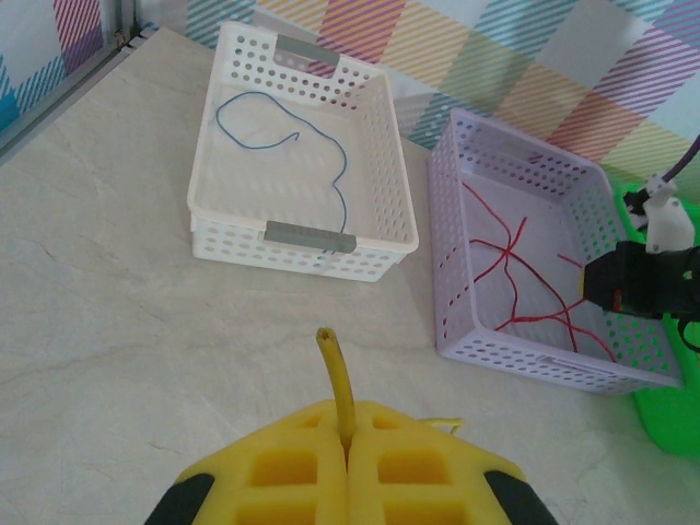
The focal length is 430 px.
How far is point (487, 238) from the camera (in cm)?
56.7
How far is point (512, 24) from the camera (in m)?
0.508
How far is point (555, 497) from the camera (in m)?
0.403
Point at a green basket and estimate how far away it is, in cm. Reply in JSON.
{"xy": [669, 410], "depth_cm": 44.5}
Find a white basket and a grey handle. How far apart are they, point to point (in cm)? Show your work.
White basket: at (266, 208), depth ≈ 46.7 cm
Grey handle: at (278, 232), depth ≈ 35.5 cm
Gap across the image ≈ 4.6 cm
Depth gap = 46.7 - 35.5 = 11.2 cm
Distance = √(gap across the image² + depth gap²) = √(4.6² + 11.2²) = 12.1 cm
